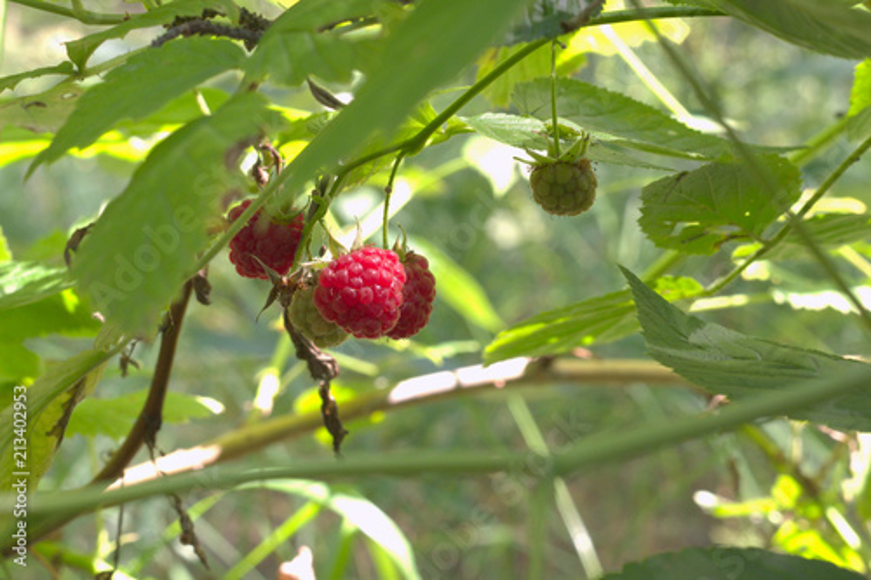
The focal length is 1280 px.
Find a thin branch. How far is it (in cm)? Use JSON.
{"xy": [406, 396], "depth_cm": 38.6}
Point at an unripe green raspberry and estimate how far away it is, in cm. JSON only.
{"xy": [565, 187], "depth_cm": 27.8}
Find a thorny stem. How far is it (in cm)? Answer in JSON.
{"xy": [154, 394], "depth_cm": 30.1}
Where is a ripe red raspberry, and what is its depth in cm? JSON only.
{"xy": [363, 291], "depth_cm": 26.6}
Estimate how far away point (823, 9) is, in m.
0.216
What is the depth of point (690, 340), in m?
0.248
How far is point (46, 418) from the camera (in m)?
0.283
